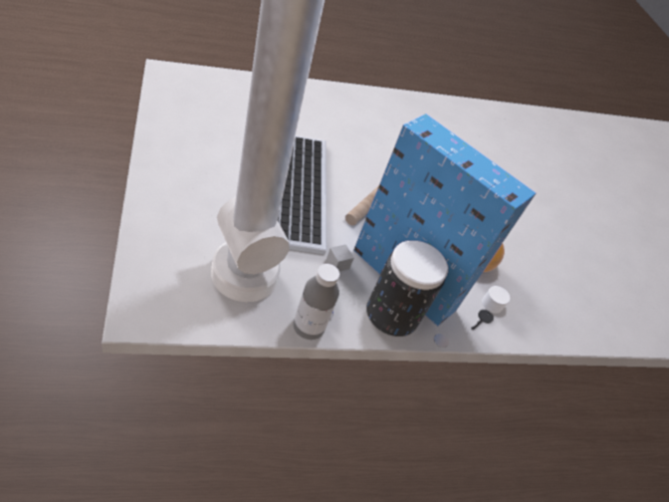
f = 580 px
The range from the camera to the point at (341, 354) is 89.5 cm.
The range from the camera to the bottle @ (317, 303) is 81.5 cm.
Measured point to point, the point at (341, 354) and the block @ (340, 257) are 16.3 cm apart.
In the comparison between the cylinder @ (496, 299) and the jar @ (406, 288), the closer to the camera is the jar.
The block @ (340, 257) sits 96.6 cm from the camera.
